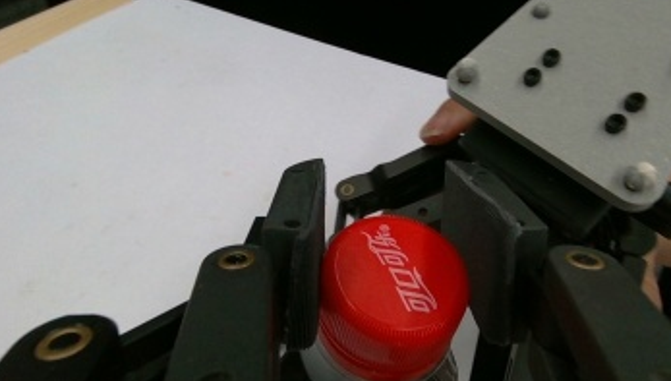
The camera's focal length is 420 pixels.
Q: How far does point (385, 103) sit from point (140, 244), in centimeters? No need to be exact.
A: The distance separating point (140, 244) and point (385, 103) is roughly 28 cm.
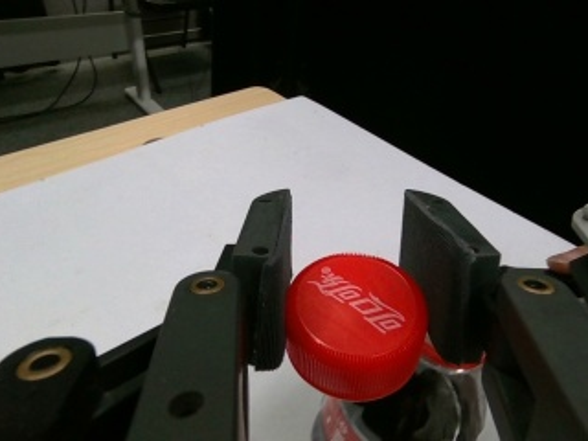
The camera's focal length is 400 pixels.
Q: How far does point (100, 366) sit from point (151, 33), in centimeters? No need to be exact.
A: The distance separating point (151, 33) and point (100, 366) is roughly 243 cm.
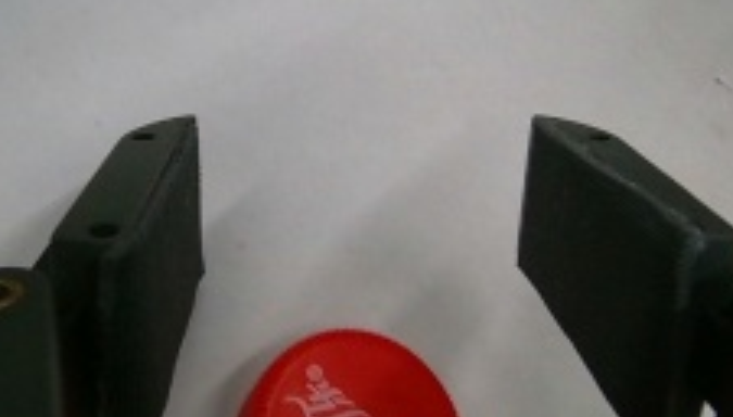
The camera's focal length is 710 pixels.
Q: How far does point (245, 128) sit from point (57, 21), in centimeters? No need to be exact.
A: The distance separating point (57, 21) and point (245, 128) is roughly 4 cm.
